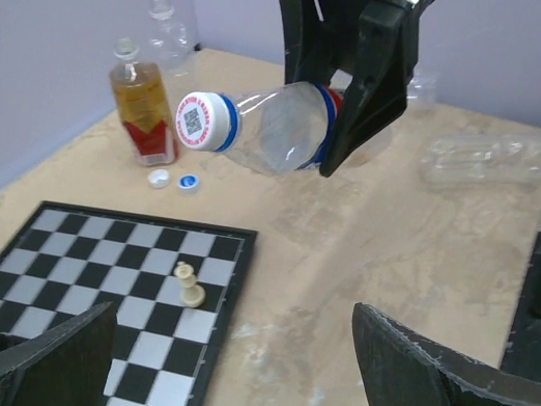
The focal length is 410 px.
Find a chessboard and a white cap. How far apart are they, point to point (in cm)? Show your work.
Chessboard: at (75, 259), depth ≈ 49.3 cm
White cap: at (205, 117), depth ≈ 20.1 cm
Offset across the image ≈ 21.2 cm
Depth offset = 49.3 − 20.1 = 29.2 cm
Total distance = √(offset across the image² + depth offset²) = √(21.2² + 29.2²) = 36.1 cm
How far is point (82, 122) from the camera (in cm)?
73.1
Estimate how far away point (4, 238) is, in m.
0.553
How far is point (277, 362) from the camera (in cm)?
41.2
